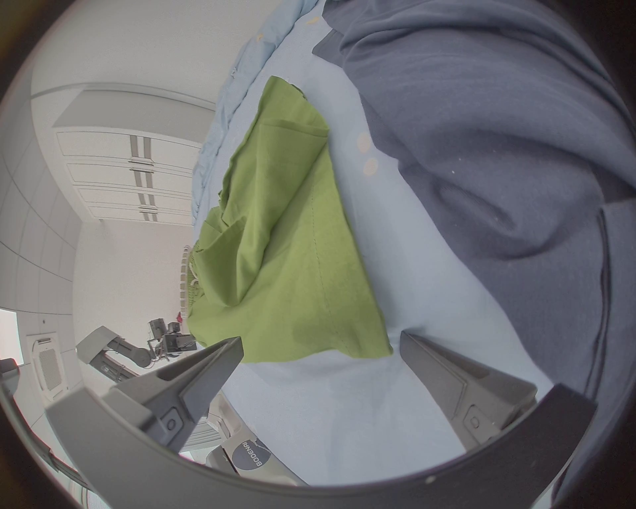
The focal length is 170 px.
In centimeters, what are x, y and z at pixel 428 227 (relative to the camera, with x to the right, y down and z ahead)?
(4.8, -1.2, 6.6)

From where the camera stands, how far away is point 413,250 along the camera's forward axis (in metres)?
0.071

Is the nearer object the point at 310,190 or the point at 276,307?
the point at 310,190

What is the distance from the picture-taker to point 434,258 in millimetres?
63

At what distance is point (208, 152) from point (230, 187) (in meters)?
0.671

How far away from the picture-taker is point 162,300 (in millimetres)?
2230

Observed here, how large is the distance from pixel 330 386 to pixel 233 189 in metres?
0.247

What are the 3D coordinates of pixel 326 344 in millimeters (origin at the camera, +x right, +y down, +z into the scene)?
(5, 54, 97)

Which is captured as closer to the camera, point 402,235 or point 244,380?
point 402,235

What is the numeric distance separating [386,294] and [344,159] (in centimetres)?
8.5

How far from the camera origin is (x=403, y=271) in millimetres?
74

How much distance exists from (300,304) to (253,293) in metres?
0.091

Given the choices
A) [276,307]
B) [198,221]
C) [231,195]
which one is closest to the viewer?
[276,307]

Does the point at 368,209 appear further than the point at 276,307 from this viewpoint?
No

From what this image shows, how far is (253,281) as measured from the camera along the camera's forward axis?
0.591 ft

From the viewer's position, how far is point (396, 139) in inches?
2.52

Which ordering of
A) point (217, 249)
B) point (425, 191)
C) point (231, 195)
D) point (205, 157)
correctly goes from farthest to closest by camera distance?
1. point (205, 157)
2. point (231, 195)
3. point (217, 249)
4. point (425, 191)

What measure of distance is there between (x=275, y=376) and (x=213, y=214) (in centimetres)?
26.9

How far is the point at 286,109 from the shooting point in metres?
0.133

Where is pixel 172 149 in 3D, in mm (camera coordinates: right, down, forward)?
(-1151, -831, 968)

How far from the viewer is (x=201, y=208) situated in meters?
0.816

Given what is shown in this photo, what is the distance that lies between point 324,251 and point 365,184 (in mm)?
44

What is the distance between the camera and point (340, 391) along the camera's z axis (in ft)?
0.310
